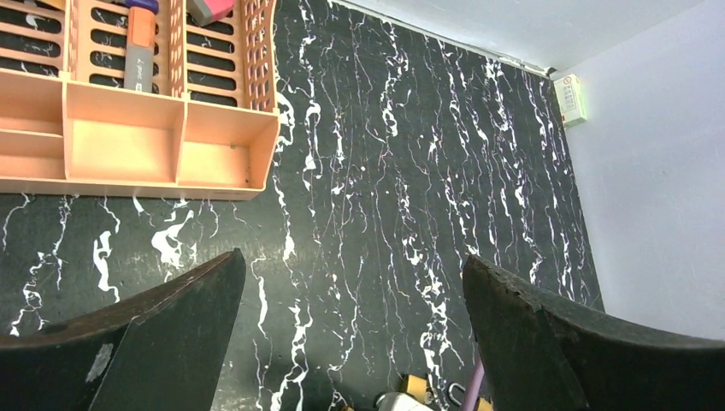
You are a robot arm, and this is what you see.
camera range to the spot at (418, 206): 54.9 cm
the spot at (133, 235) distance from lens: 34.0 cm
the spot at (281, 263) camera range: 41.4 cm
more distant: the spot at (173, 282) or the spot at (203, 29): The spot at (203, 29)
the spot at (232, 394) depth (from camera): 35.9 cm
